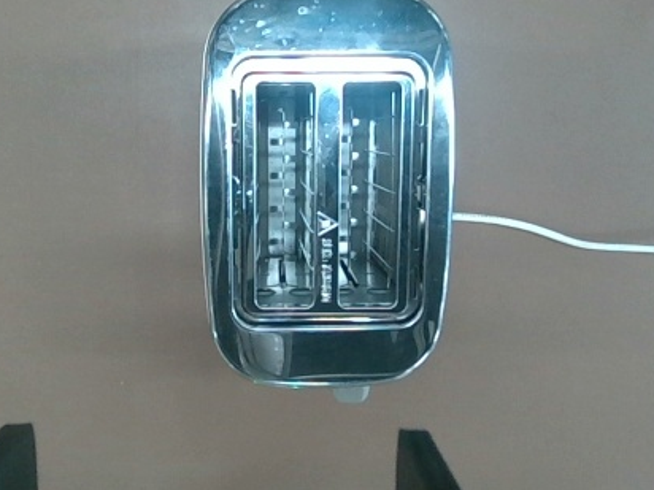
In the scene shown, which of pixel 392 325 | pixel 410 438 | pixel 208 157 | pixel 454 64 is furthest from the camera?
pixel 454 64

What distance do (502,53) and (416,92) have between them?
221mm

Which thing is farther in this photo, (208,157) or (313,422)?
(313,422)

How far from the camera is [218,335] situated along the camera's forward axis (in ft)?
1.27

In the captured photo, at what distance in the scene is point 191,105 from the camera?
535 mm

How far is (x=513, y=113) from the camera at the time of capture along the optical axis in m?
0.57

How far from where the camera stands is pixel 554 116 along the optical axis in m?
0.57

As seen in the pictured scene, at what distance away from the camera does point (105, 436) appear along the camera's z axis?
57.9 centimetres

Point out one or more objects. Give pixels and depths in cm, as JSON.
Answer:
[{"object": "toaster", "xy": [326, 186], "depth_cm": 38.1}]

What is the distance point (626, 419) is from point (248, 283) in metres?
0.44

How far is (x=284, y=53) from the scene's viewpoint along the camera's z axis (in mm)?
361

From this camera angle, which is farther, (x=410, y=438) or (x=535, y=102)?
(x=535, y=102)

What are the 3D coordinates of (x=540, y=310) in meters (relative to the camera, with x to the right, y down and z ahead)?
(0.198, 0.060, 0.602)

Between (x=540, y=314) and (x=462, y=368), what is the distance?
8.9cm

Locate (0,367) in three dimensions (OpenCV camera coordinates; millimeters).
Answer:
(-309, 117, 557)

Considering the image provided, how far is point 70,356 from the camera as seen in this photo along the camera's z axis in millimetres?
562

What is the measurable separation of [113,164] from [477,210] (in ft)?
1.09

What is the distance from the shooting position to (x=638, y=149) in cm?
58.4
